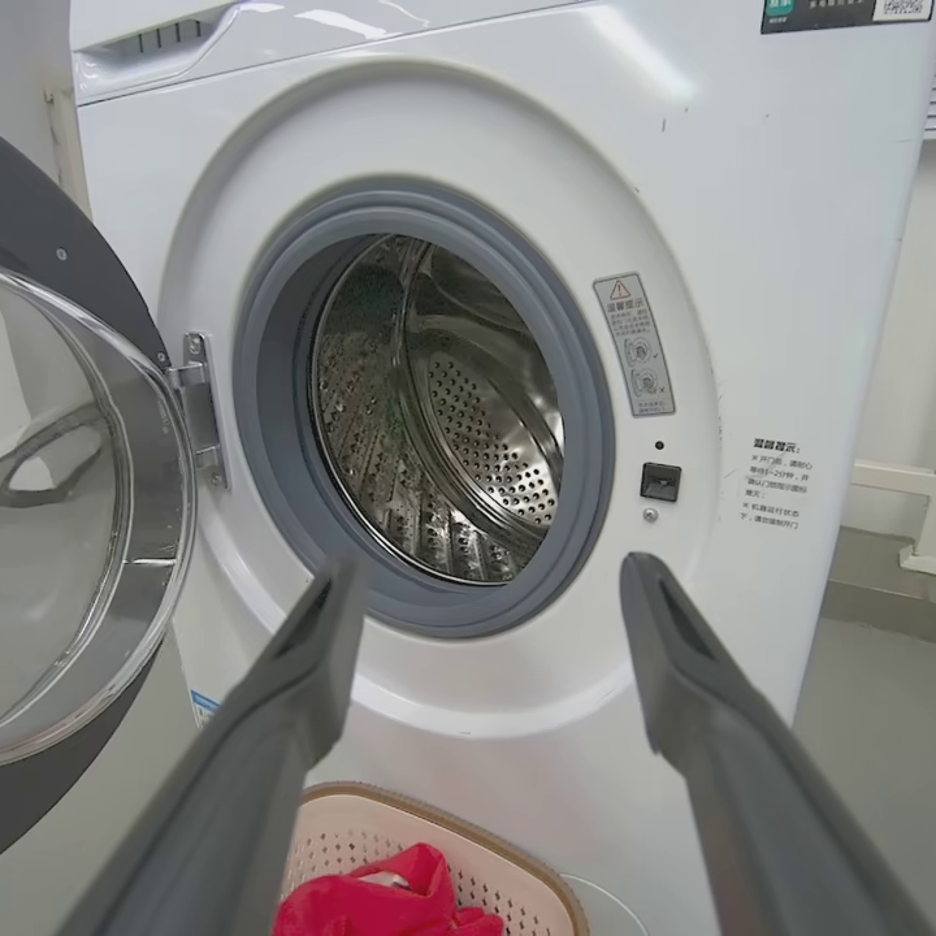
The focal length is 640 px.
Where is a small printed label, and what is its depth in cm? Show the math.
Location: (622, 297)
Endpoints: (615, 276), (658, 415)
Size in pixels = √((658 − 615)² + (415 − 276)²) = 145 px
Actual size ≈ 8.4 cm
Depth = focal length × actual size ÷ size in pixels = 640 × 8.4 ÷ 145 = 37.1 cm
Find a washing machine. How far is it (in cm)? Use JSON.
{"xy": [501, 229], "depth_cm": 38.7}
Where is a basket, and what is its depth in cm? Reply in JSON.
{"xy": [362, 823], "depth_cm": 59.7}
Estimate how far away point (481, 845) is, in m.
0.543
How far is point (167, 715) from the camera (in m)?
0.900
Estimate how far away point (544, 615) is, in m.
0.471
